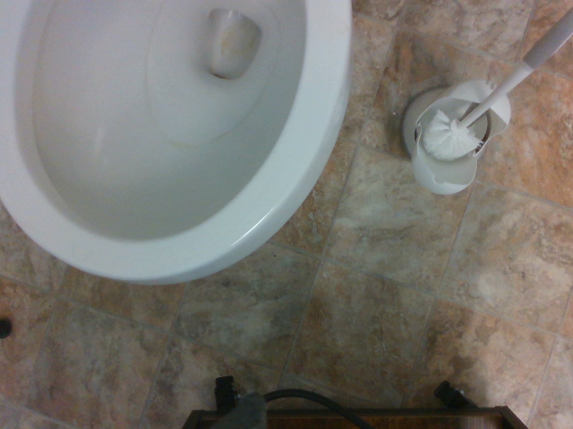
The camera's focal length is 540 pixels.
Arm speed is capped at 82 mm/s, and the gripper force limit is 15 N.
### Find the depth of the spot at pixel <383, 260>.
About 887 mm

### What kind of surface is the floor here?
It is a tiled-looking floor in mottled tan, brown and grey.

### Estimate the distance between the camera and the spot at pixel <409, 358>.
About 881 mm

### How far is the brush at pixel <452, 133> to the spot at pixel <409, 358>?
About 368 mm

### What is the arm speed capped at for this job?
82 mm/s

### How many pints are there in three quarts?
Six pints

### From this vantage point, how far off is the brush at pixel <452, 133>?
About 768 mm

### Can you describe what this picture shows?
A white toilet bowl is seen from above beside a white toilet brush in an open holder, with part of the gripper along the bottom edge.

